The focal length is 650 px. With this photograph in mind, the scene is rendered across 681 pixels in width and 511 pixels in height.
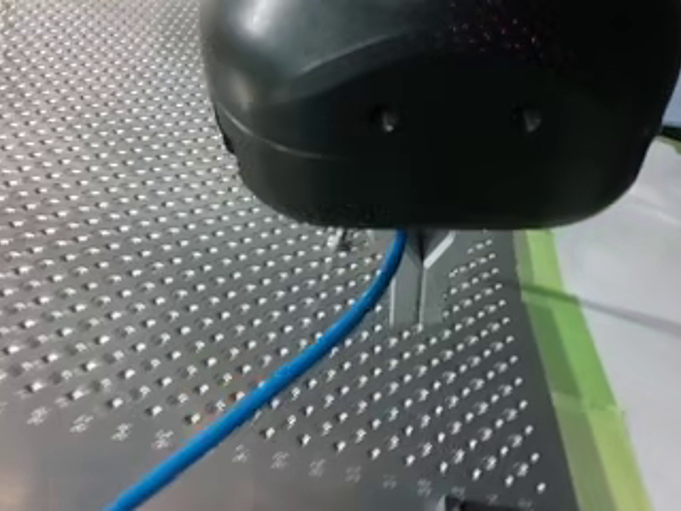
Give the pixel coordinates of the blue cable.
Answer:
[275,388]

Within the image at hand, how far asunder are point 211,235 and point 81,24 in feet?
1.136

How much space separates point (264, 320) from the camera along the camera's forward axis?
1.350 ft

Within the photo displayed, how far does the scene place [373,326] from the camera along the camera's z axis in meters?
0.435

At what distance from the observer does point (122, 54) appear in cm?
64.8

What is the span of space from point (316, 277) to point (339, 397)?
0.106 m

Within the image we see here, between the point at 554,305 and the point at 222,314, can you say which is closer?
the point at 222,314

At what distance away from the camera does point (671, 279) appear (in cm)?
60.3

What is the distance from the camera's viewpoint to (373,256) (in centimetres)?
49.7

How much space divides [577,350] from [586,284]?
9.6 cm

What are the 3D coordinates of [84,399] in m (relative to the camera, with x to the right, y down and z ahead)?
(-0.130, 0.073, 0.335)

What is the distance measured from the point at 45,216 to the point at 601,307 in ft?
1.393

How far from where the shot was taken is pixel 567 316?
1.649 feet

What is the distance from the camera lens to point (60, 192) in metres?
0.459

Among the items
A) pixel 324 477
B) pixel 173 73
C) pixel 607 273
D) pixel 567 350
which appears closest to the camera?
pixel 324 477

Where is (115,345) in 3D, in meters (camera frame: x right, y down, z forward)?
(-0.125, 0.051, 0.366)

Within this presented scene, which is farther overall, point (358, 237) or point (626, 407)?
point (358, 237)

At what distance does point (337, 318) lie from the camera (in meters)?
0.430
